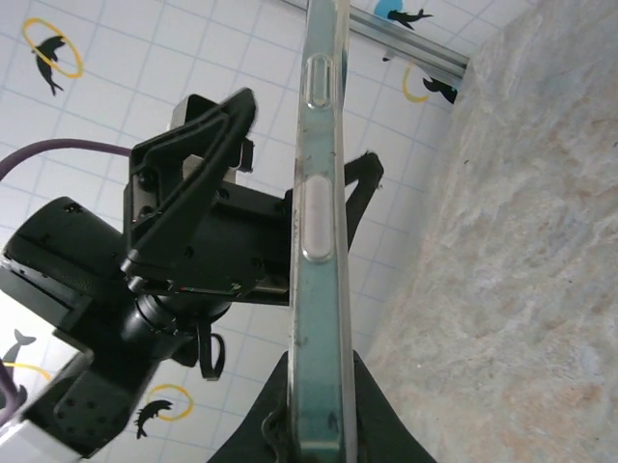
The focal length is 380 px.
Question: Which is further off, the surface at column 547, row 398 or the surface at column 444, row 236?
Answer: The surface at column 444, row 236.

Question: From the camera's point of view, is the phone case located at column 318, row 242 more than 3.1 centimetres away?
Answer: Yes.

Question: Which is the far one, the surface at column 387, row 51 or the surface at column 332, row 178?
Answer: The surface at column 387, row 51.

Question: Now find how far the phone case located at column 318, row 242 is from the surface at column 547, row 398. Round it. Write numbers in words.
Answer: Thirty centimetres.

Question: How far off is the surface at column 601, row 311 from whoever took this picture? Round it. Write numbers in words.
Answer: Twenty-six centimetres.

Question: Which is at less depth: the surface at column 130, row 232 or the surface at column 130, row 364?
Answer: The surface at column 130, row 232.

